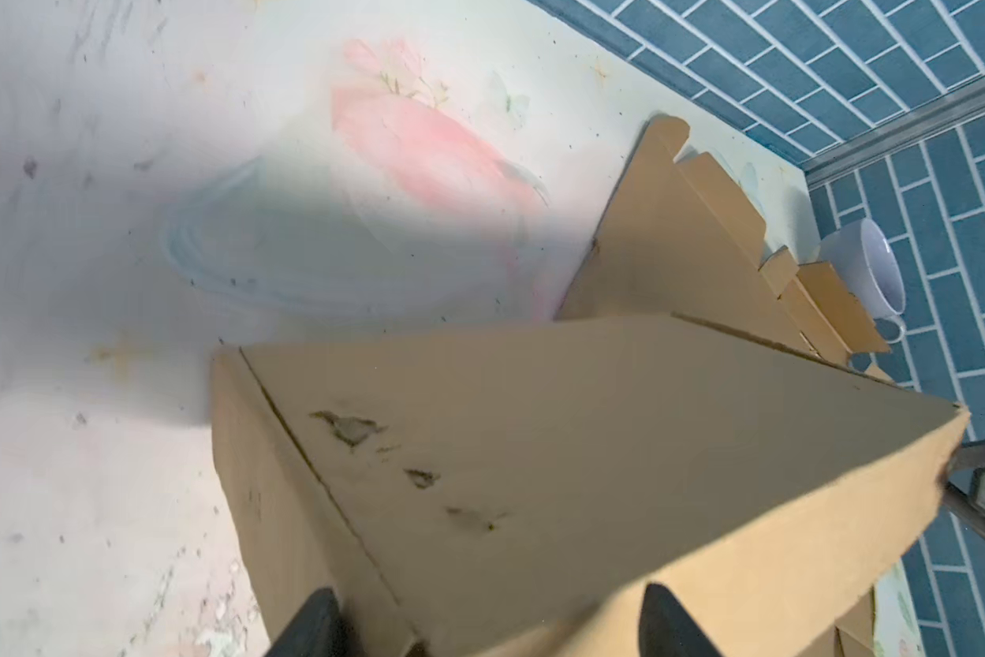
Question: Is the box at [483, 478] less than 5 centimetres away from the gripper tips or not? Write 1 for yes and 0 for no.
Answer: 1

